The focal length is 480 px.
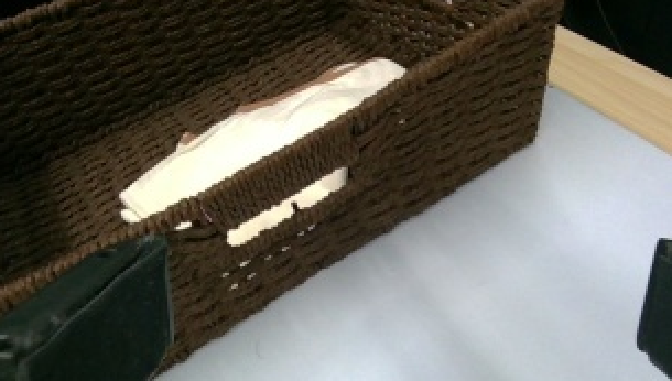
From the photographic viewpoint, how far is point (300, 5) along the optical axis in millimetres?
474

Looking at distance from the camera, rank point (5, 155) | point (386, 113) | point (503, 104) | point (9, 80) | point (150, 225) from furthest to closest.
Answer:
point (5, 155) > point (9, 80) > point (503, 104) > point (386, 113) > point (150, 225)

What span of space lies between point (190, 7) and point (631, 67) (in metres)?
0.390

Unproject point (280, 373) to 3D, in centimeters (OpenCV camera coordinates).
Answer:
(-3.2, 10.7, 27.7)

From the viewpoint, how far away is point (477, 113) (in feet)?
0.982

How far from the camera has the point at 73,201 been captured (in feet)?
1.317

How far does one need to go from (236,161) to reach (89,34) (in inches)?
6.34

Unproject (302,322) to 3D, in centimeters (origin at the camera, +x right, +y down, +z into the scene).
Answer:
(-2.0, 8.2, 29.5)

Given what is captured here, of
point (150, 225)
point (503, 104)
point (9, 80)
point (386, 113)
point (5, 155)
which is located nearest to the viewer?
point (150, 225)

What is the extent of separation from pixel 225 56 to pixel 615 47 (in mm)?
1257

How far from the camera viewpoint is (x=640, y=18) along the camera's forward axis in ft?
4.023

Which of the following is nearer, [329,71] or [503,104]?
[503,104]

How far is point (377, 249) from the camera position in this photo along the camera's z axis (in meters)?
0.319

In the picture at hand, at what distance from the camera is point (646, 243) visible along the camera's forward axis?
0.283 m

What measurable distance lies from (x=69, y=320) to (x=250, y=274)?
0.227 m

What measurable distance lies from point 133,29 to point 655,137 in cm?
43.0

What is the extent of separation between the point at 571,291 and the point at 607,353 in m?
0.039

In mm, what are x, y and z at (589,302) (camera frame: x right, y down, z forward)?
(146, 65, 266)

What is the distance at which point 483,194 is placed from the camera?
0.332 m

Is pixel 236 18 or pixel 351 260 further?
pixel 236 18

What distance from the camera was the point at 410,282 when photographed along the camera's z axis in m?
0.298

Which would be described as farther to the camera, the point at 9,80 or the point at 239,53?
the point at 239,53

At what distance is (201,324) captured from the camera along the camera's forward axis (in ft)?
0.923
